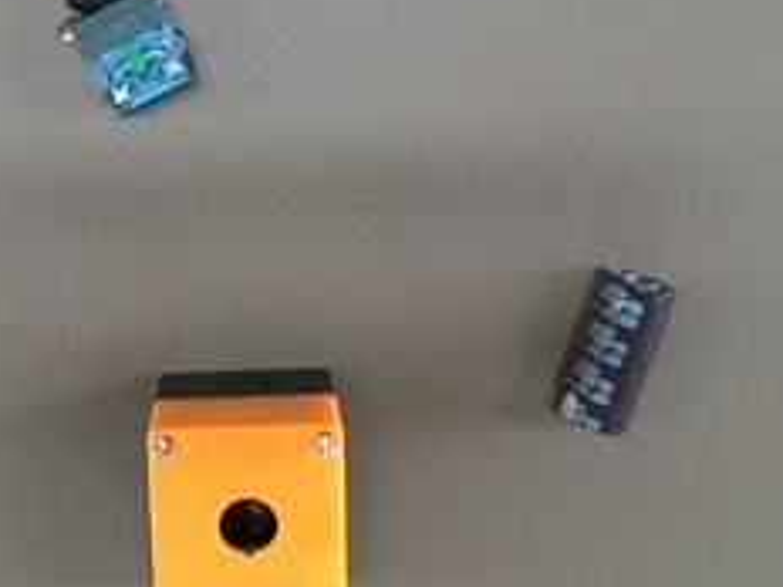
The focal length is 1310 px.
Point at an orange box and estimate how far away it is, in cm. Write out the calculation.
Position in the image: (248, 446)
Endpoints: (151, 500), (343, 493)
Span in pixels = sqrt((343 - 151)**2 + (500 - 493)**2) = 192 px
Actual span ~ 7.1 cm
Depth = focal length * actual span / span in pixels = 1310 * 7.1 / 192 = 48.4 cm
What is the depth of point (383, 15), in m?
0.508
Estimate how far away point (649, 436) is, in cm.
54.2
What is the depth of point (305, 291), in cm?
52.9
